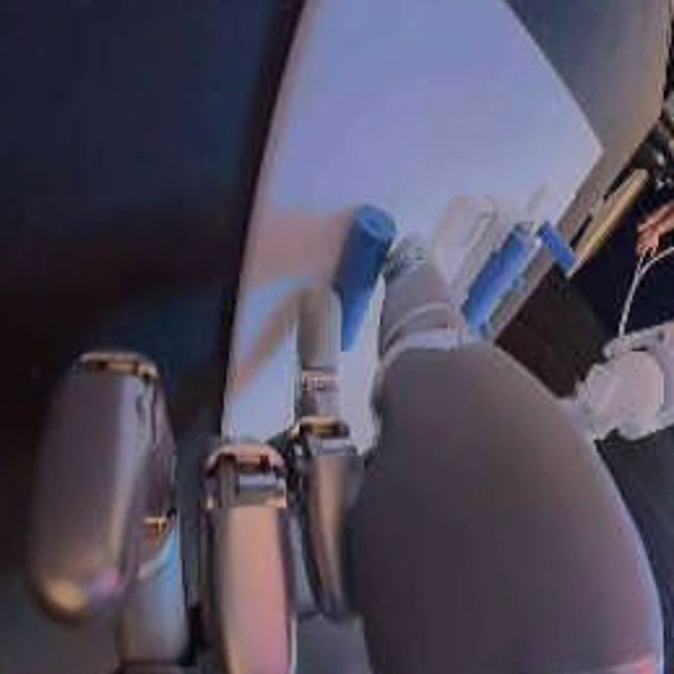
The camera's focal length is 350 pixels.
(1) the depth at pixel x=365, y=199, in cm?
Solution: 12.1
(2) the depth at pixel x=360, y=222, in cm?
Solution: 11.9
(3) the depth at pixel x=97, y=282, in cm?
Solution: 7.7
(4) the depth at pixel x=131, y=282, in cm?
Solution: 8.4
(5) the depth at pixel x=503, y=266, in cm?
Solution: 19.4
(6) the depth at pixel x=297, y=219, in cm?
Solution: 10.7
